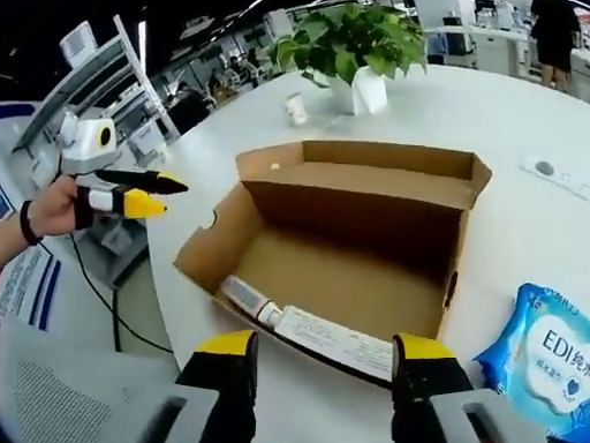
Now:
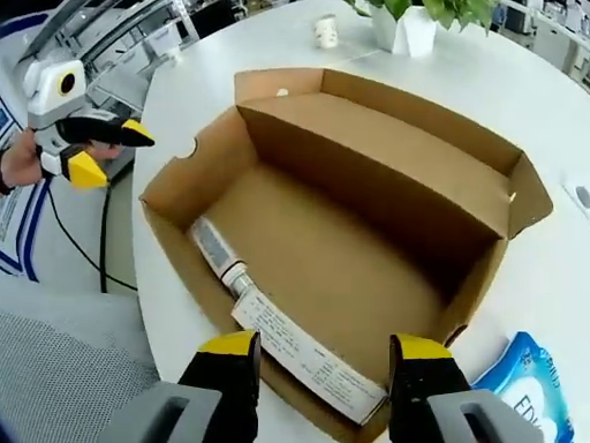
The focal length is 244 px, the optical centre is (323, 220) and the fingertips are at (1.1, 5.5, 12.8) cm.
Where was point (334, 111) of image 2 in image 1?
[320, 171]
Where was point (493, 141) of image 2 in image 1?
[448, 155]
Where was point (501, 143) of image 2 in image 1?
[454, 154]
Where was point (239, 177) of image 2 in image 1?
[251, 244]
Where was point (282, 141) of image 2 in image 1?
[284, 201]
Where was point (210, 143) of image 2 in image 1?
[226, 214]
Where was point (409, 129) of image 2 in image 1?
[383, 170]
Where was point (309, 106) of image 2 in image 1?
[299, 172]
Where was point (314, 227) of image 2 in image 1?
[326, 263]
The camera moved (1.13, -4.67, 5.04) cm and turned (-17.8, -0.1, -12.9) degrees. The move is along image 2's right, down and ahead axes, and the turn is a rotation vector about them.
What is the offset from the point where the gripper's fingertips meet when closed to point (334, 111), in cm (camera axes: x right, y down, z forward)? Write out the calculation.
Same point in image 1: (320, 171)
Lens distortion: too large to triangulate
Depth ≈ 25.7 cm
Right of the camera ≈ 1.2 cm
Down from the camera ≈ -12.4 cm
Offset = (right, down, depth) - fingertips = (1.2, -12.4, 25.7) - (1.1, 5.5, 12.8) = (0.1, -17.9, 12.9) cm
Between the fingers? no
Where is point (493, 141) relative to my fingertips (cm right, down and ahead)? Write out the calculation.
Same point in image 1: (448, 155)
Lens distortion: too large to triangulate
Depth ≈ 21.4 cm
Right of the camera ≈ 19.0 cm
Down from the camera ≈ -8.9 cm
Offset = (right, down, depth) - fingertips = (19.0, -8.9, 21.4) - (1.1, 5.5, 12.8) = (17.9, -14.4, 8.6) cm
Between the fingers? no
